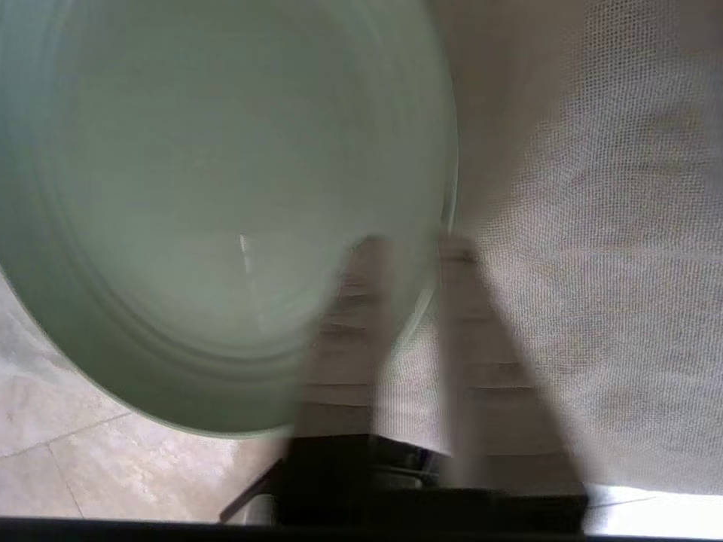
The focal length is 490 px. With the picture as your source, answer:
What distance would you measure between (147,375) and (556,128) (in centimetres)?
17.0

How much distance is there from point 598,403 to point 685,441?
0.095ft

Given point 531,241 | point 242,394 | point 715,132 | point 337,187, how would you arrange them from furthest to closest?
point 242,394 > point 337,187 > point 531,241 > point 715,132

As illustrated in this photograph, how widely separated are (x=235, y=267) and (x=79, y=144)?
7.9 cm

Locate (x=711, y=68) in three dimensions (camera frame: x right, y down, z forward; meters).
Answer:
(0.078, -0.045, 0.107)

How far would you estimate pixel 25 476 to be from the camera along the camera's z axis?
106.4 centimetres

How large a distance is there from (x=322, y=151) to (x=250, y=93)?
0.097 ft

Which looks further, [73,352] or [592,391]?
[73,352]

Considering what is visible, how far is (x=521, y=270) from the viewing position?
0.138 meters

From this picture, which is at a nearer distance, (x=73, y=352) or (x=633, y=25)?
(x=633, y=25)

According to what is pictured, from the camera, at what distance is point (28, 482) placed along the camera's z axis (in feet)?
3.494

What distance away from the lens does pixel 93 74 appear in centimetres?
17.6

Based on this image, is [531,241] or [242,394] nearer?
[531,241]

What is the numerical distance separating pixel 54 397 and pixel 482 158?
1.096 m

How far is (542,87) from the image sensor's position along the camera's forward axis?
0.121 m

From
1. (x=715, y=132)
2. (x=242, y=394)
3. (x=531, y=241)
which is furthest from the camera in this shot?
(x=242, y=394)

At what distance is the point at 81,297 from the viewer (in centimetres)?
20.1

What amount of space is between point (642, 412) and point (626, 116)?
0.293 ft

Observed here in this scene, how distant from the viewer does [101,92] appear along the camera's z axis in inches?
6.98

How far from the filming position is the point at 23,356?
0.817 feet

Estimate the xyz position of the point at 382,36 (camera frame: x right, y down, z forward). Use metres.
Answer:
(0.006, -0.066, 0.137)

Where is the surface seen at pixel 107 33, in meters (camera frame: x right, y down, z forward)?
(-0.088, -0.083, 0.170)

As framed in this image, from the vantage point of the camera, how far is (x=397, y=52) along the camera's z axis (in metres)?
0.137
